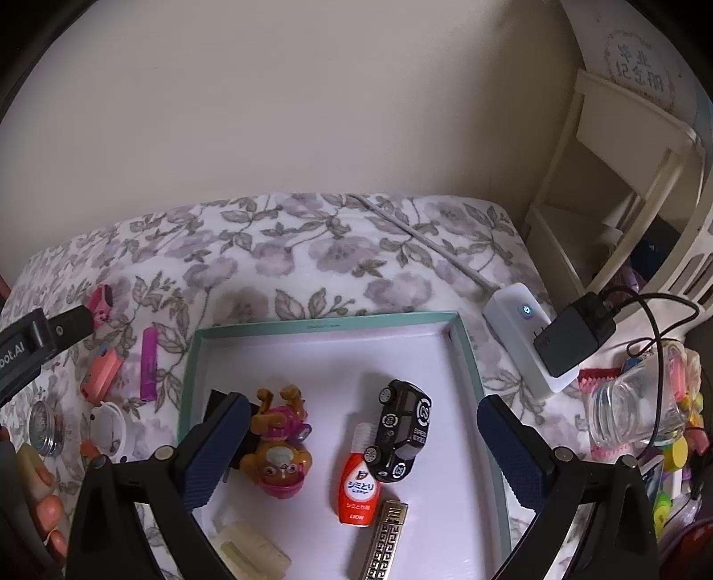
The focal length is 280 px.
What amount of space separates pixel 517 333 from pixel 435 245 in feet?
0.47

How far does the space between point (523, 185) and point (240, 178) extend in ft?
1.52

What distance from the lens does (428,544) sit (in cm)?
14.5

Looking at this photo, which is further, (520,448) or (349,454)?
(349,454)

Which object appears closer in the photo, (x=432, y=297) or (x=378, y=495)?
(x=378, y=495)

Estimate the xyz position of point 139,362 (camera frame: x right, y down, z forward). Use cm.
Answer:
(-23.4, 5.0, 21.7)

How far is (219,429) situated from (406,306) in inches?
8.37

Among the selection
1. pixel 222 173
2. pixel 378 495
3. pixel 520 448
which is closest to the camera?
pixel 520 448

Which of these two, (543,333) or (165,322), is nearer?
(543,333)

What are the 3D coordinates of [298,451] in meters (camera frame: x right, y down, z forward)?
(-0.042, 0.091, 0.164)

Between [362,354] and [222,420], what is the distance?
0.16m

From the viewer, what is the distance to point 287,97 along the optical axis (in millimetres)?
268

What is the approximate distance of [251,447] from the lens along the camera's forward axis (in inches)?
6.38

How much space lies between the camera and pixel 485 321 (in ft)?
0.85

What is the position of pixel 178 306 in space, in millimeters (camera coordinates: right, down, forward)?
(-200, -9, 253)

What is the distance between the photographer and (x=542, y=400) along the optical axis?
0.684 feet

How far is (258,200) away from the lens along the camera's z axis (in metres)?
0.36

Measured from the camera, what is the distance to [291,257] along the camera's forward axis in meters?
0.29

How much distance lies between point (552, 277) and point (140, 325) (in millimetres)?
563

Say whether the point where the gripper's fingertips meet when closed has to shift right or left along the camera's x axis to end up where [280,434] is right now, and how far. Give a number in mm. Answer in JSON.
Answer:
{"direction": "left", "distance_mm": 54}

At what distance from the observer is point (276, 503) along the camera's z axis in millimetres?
161

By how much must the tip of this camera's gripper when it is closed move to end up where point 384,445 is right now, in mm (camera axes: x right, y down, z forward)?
(14, 48, 34)

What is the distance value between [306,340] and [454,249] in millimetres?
207

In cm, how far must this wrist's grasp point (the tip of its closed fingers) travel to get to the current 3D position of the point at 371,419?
8.6

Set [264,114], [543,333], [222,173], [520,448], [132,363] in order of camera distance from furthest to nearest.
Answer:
1. [222,173]
2. [264,114]
3. [132,363]
4. [543,333]
5. [520,448]

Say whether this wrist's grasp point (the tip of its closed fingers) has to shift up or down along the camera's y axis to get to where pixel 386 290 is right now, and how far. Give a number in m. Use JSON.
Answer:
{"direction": "up", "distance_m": 0.061}

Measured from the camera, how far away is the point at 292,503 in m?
0.16
